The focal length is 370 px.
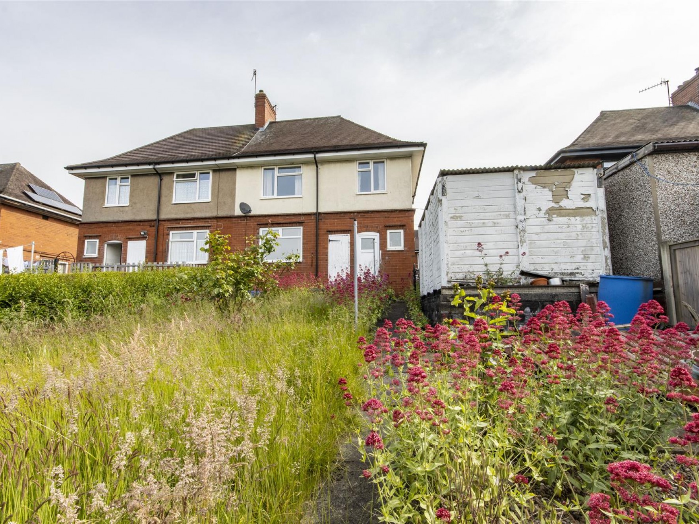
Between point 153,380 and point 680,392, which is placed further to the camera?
point 153,380

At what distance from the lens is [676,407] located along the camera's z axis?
1.98 m

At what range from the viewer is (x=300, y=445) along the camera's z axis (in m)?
2.30

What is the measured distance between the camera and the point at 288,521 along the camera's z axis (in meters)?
1.85

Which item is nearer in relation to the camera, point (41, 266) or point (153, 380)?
point (153, 380)

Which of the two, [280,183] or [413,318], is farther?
[280,183]

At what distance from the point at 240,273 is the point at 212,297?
0.85 metres

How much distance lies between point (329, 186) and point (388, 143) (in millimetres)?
2810

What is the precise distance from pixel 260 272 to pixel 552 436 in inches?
224

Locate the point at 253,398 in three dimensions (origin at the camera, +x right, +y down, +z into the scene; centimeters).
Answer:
(-55, 78, 210)

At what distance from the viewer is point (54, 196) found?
23020mm

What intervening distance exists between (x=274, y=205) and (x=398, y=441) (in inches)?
557

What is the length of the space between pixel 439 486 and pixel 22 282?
350 inches

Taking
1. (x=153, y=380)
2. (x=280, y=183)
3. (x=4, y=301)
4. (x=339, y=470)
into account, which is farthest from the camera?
(x=280, y=183)

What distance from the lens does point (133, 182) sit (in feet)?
52.9

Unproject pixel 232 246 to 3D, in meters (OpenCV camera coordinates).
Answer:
(-4.86, -0.64, 15.24)

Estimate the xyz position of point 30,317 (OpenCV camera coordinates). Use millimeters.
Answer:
(-5966, 1032, 6761)

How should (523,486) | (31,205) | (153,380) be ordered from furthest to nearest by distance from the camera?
(31,205) > (153,380) > (523,486)

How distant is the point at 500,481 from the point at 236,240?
48.1 feet

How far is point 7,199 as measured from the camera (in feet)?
61.5

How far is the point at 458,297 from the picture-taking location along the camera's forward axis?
395 cm

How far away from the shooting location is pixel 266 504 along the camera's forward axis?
192cm

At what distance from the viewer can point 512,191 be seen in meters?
7.31
